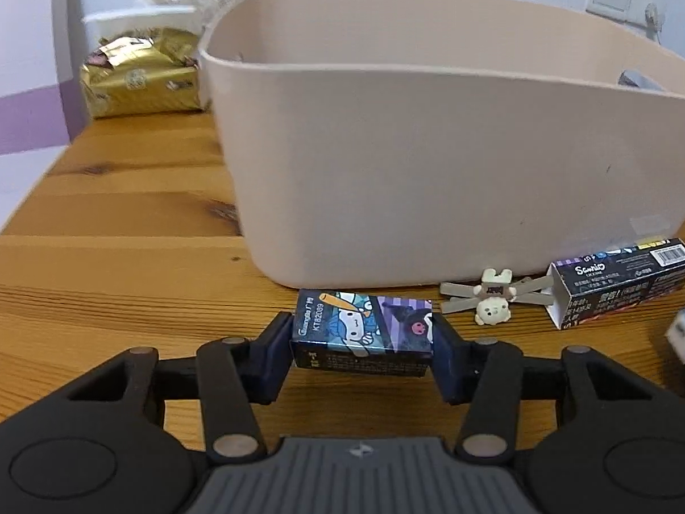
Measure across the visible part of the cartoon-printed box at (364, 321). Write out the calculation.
Physical span ~ 2.8 cm
Opposite edges: (359, 372), (367, 294)
Span in pixels = sqrt((367 - 359)**2 + (372 - 294)**2) = 78 px
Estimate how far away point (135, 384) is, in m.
0.075
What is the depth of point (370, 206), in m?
0.164
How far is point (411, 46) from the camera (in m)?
0.313
